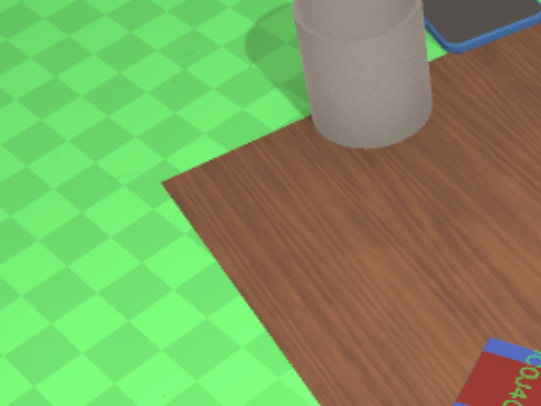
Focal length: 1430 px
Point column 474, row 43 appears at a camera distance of 92.9 cm.
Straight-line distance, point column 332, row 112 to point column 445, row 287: 14.4 cm.
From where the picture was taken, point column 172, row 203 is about 87.3 cm away.
